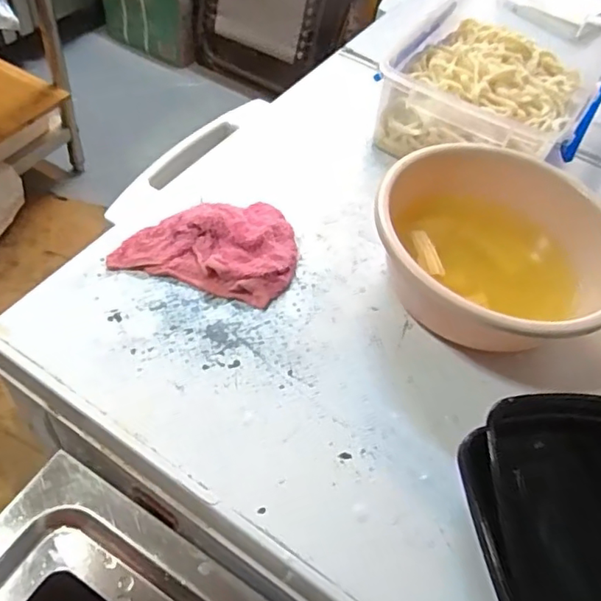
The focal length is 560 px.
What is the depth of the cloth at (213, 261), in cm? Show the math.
Edges: (127, 238), (292, 281)
Actual size ≈ 18.2 cm
Size in pixels = √((292 - 127)² + (281 - 238)²) = 171 px
Depth = focal length · actual size / size in pixels = 560 · 18.2 / 171 = 59.6 cm
